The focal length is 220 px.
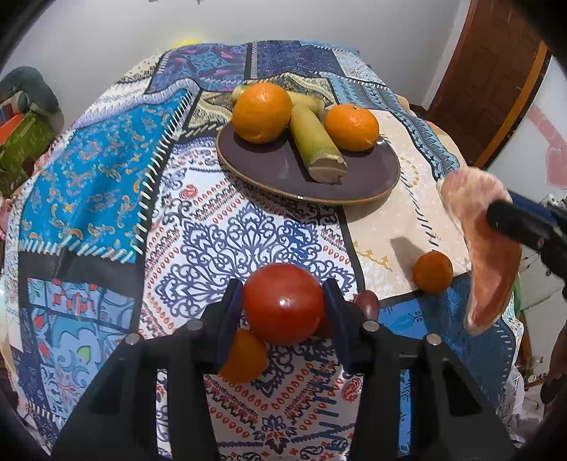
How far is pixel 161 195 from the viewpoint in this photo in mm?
171

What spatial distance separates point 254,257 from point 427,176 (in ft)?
0.800

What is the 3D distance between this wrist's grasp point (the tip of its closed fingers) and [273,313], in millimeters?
30

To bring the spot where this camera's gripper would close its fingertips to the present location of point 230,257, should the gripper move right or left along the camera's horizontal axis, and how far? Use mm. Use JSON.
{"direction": "left", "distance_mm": 39}

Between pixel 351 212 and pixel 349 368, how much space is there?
0.145 m

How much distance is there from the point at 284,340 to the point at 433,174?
280 millimetres

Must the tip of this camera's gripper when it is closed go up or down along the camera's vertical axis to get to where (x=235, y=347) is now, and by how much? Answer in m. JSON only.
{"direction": "down", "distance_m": 0.027}

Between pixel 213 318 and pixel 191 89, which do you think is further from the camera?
pixel 191 89

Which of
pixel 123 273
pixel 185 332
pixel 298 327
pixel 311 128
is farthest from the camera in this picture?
pixel 311 128

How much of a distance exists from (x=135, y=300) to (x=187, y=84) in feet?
1.011

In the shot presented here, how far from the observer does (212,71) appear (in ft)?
1.094

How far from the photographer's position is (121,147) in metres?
0.185

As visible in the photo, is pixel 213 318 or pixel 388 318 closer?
pixel 213 318

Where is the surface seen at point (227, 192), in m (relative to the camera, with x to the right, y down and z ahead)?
(-0.049, -0.031, 0.181)

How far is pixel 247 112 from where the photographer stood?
0.178 m

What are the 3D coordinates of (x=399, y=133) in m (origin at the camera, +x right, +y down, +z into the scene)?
(0.175, -0.145, 0.276)

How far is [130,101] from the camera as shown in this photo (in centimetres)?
25.5

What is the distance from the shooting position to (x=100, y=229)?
148 millimetres

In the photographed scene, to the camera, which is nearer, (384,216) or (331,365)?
(331,365)

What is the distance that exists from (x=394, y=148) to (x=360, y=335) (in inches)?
10.37

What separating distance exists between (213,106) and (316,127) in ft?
0.562

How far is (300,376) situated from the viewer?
0.378ft

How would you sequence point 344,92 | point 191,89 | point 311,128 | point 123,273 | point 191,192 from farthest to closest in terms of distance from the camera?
1. point 344,92
2. point 191,89
3. point 311,128
4. point 191,192
5. point 123,273

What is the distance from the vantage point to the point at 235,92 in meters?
0.213

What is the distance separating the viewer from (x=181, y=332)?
0.228 feet

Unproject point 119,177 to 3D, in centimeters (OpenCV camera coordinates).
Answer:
(-17.5, -5.4, 17.9)

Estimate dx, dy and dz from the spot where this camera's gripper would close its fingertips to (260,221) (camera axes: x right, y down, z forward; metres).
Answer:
(-0.019, -0.040, 0.043)
